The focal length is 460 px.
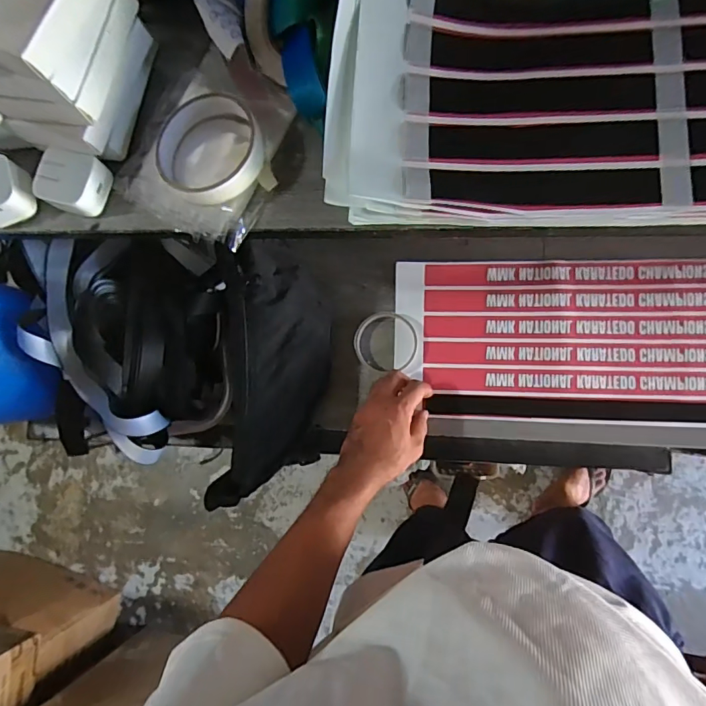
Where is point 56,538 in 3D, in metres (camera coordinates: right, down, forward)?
(-1.013, 0.635, 1.572)

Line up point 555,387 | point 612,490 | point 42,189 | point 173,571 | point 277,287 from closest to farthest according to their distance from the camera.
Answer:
point 42,189 < point 277,287 < point 555,387 < point 612,490 < point 173,571

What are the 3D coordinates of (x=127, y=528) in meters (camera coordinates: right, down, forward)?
(-0.744, 0.579, 1.521)

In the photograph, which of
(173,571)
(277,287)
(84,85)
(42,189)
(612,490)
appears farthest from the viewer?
(173,571)

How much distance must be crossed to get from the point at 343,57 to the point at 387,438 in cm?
37.0

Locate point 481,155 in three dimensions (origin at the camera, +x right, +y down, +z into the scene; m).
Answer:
(0.091, -0.140, 0.327)

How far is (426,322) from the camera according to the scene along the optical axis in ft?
2.063

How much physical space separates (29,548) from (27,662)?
1.978ft

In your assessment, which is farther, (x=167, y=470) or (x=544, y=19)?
(x=167, y=470)

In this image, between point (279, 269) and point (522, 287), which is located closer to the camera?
point (279, 269)

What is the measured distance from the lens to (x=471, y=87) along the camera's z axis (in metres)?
0.333

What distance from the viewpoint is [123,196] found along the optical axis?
37.6cm

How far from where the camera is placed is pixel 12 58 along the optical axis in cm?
28.3

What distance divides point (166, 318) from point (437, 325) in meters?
0.348

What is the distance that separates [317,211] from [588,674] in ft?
1.157

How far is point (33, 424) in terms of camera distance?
71.5cm

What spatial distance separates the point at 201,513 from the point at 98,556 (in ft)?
1.228

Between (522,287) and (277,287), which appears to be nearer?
(277,287)

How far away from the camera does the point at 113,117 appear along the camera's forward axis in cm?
36.0

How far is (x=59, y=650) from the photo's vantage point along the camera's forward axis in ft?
4.163

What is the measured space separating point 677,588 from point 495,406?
1.100 meters

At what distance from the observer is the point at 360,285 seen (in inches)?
25.80

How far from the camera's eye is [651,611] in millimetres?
509
